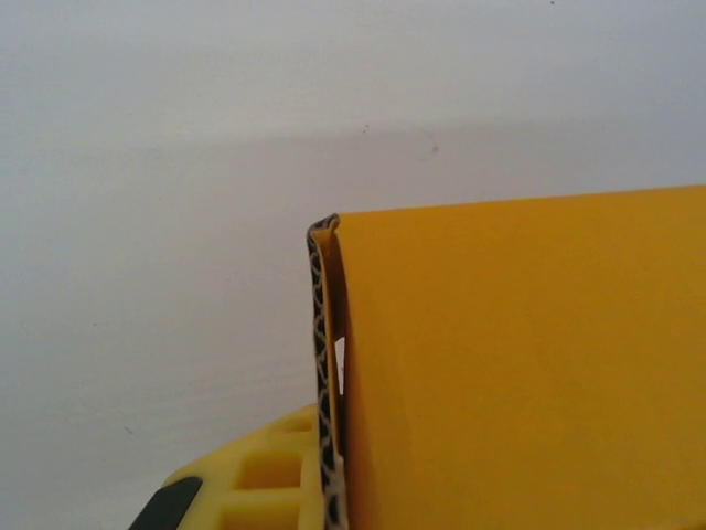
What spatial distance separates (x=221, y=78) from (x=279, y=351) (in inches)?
5.58

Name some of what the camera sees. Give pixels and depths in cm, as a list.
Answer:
- card wall (519, 366): 6.4 cm

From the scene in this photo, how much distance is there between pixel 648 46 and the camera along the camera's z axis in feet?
0.962

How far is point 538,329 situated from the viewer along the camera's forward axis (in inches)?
2.66

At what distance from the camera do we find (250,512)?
5.8 cm

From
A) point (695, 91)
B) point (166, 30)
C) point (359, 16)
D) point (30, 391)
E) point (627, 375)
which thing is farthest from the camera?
point (695, 91)

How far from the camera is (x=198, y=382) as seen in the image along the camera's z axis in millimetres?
165

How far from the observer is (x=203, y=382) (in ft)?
0.543

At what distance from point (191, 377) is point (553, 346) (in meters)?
0.139

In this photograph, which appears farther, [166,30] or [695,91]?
[695,91]

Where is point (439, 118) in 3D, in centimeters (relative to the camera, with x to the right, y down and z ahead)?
(4.9, -8.0, 23.5)

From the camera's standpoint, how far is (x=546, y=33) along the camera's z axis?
27.9 cm

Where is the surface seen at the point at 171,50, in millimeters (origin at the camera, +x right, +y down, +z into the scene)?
(-91, -110, 220)

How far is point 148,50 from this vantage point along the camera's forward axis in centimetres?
21.7

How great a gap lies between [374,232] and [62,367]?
142 mm

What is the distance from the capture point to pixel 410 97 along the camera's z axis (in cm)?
23.7

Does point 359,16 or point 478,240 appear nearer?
point 478,240

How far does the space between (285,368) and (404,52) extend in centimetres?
18.9
